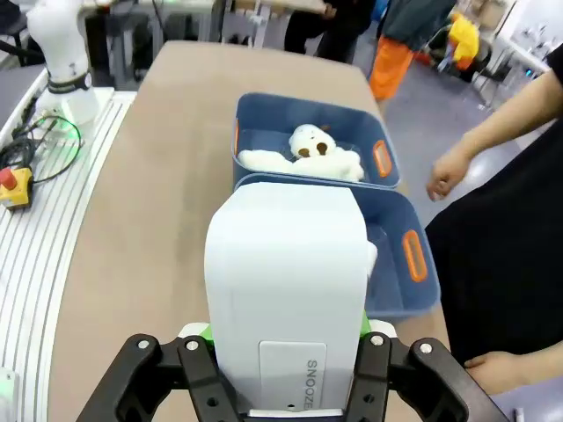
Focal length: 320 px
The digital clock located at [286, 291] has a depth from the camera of 89 mm.
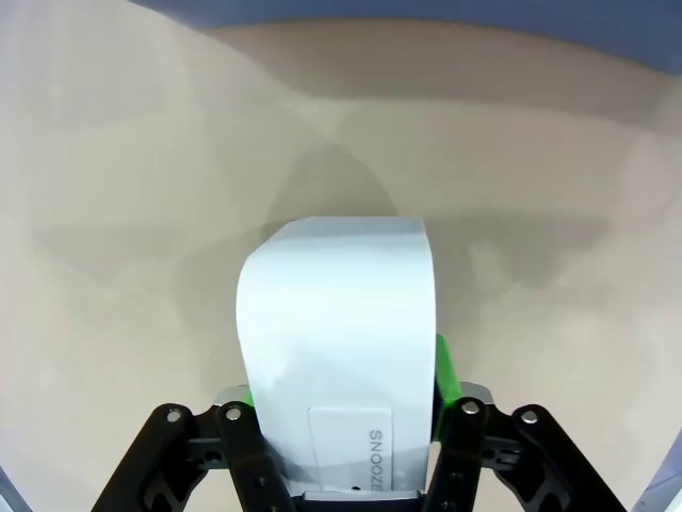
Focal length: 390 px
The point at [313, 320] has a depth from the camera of 87 mm.
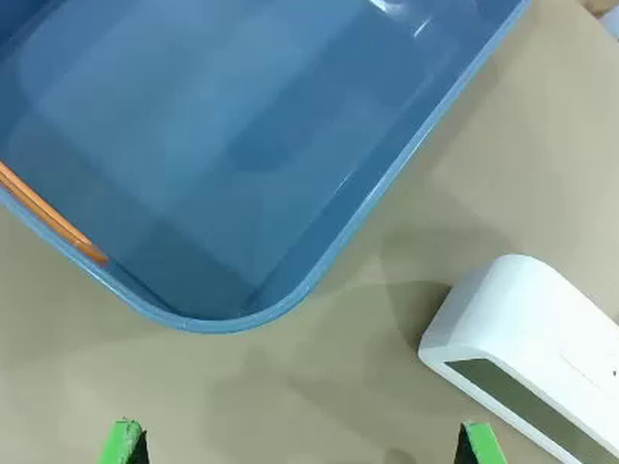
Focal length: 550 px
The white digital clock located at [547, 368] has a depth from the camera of 192 mm.
